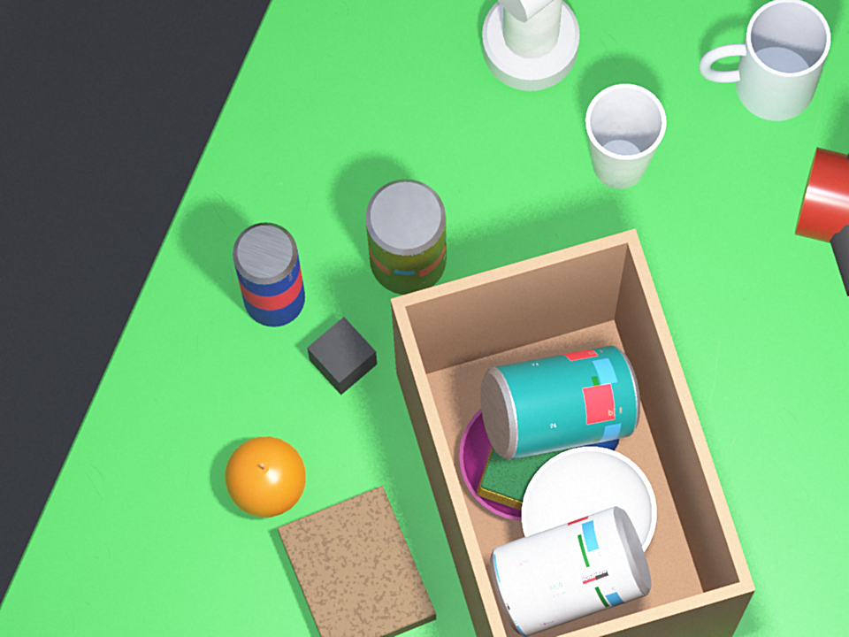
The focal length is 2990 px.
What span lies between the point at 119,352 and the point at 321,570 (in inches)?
10.36

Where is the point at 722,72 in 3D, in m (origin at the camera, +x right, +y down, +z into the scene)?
(0.258, -0.213, 2.585)

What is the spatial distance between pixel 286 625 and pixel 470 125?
466mm

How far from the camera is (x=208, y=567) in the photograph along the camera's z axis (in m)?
2.499

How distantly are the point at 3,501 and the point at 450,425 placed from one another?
34.51 inches

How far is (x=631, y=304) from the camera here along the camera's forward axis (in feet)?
7.936

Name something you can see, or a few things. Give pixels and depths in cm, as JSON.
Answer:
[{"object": "box", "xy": [357, 569], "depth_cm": 246.9}, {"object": "can", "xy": [560, 402], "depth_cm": 233.1}]

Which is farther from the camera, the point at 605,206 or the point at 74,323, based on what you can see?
the point at 74,323

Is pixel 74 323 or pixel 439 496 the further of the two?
pixel 74 323

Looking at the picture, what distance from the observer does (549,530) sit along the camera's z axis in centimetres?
234.1

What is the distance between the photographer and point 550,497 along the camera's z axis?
242.4 centimetres

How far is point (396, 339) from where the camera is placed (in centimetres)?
240.3

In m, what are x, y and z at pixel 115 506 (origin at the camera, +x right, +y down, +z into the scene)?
(-0.260, 0.158, 2.514)

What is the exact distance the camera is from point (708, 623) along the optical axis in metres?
2.352

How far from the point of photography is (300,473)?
2.472 metres

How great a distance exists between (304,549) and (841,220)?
518 mm

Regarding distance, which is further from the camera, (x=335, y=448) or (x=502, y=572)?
(x=335, y=448)

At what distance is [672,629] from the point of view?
7.637 ft
